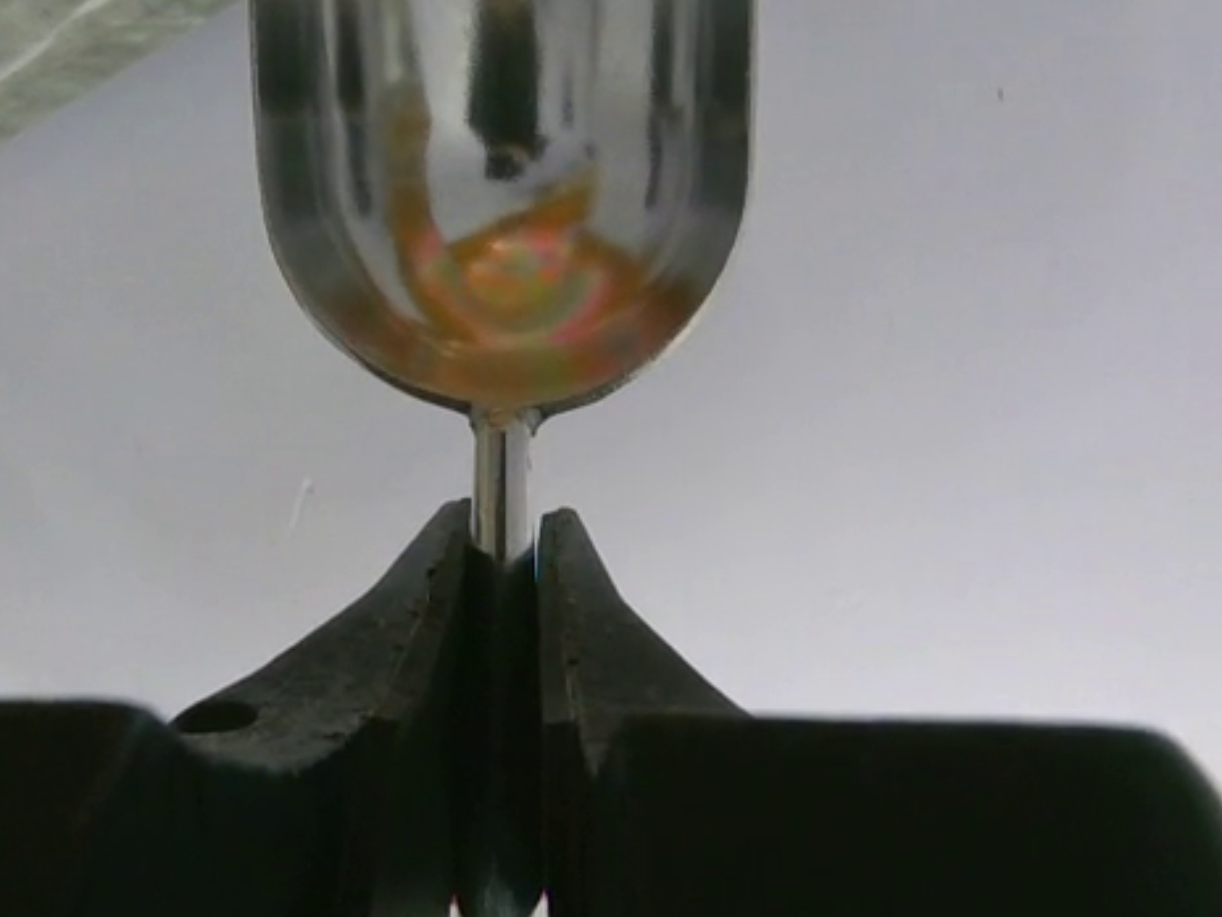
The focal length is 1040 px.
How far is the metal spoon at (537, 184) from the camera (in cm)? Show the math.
Physical span ~ 5.8 cm
Edge pixels: (262, 184), (746, 184)
Span in pixels = 746 - 262 = 484 px
Distance from the camera = focal length * physical span / span in pixels = 1040 * 5.8 / 484 = 12.5 cm
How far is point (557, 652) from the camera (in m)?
0.08
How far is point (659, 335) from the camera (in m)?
0.13
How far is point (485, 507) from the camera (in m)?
0.13
